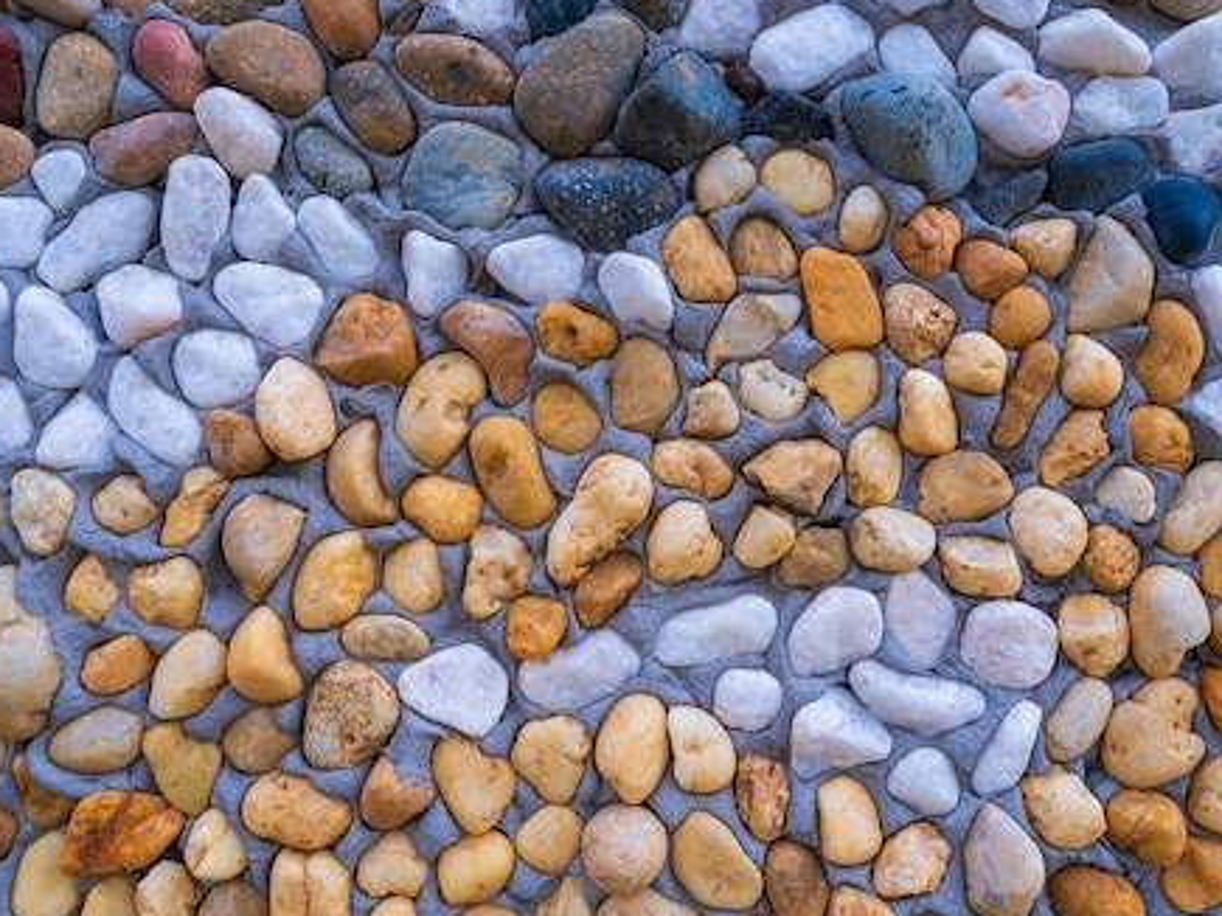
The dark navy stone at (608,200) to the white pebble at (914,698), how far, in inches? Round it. ~8 in
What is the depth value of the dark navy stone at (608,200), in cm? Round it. Close to 60 cm.
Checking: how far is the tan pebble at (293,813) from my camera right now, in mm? Maybe 582 mm.
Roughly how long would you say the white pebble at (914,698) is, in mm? It measures roughly 48 mm.
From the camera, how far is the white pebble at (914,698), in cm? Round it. It's 59 cm away.
